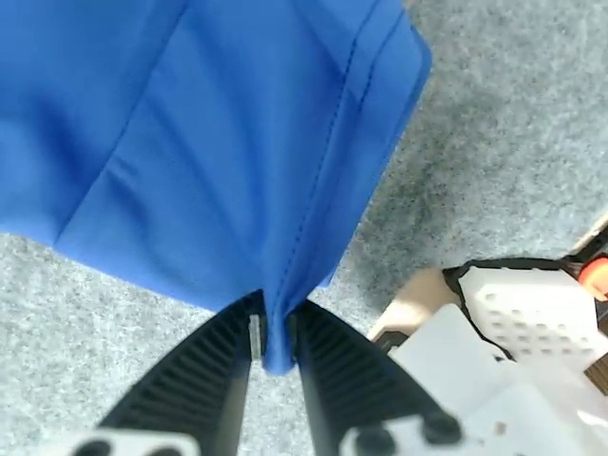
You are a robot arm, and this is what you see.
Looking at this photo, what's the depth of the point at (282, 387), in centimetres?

21.7 centimetres.

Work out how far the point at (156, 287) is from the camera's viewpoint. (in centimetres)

17.1 centimetres.

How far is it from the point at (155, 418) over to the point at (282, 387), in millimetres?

144 millimetres.

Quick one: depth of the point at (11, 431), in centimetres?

21.5 centimetres.

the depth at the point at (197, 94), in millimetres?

146 millimetres.

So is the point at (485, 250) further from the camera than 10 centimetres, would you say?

Yes.

